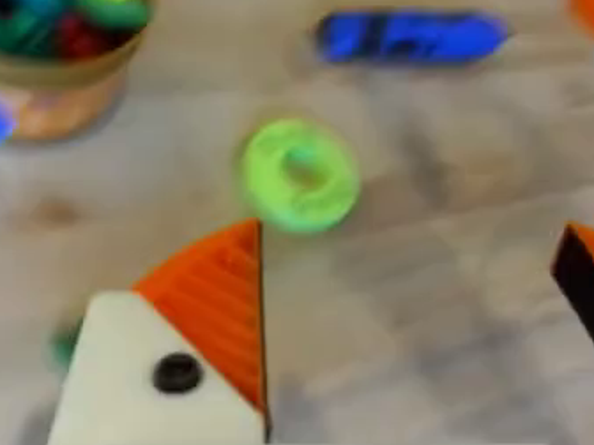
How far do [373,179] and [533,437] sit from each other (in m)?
0.224

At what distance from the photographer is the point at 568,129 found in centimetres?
67.6

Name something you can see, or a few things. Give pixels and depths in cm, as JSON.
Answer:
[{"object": "lime-green disc", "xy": [299, 173], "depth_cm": 48.8}]

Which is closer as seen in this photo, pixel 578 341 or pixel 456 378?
pixel 456 378

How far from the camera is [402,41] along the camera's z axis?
0.571 meters

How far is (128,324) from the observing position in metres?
0.131

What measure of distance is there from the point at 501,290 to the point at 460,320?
55 mm

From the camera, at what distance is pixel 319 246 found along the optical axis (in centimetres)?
47.0

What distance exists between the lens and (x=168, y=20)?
514 mm

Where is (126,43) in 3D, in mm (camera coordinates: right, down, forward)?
(-102, -107, 379)

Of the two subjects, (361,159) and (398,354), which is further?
(361,159)

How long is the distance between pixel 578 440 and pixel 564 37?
1.566 feet

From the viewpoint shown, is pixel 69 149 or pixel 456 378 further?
pixel 456 378

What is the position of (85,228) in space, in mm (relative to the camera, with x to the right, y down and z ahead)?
(-133, 4, 399)

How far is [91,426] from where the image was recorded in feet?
0.346

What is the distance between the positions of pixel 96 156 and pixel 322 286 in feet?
0.589

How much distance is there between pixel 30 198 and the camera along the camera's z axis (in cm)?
39.2

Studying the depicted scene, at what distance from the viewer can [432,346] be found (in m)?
0.472
